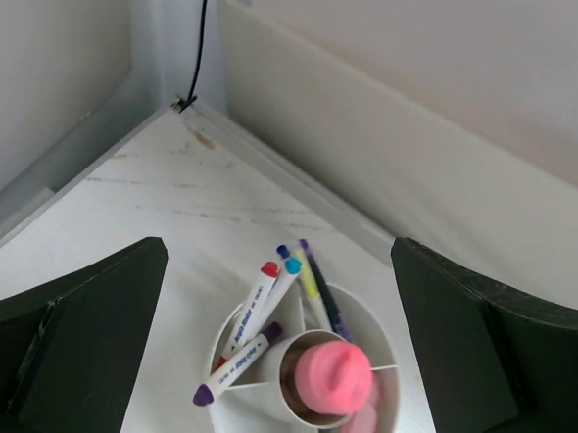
the pink cap at (332, 373) left-right offset (mm): right: 29
the marker at (223, 376) horizontal side vs hand: left
the marker at (223, 376) depth from viewpoint (mm): 260
the cup offset from gripper (L/R) (mm): left: 8
distance from fingertips to the purple cap at (204, 398) (mm): 148
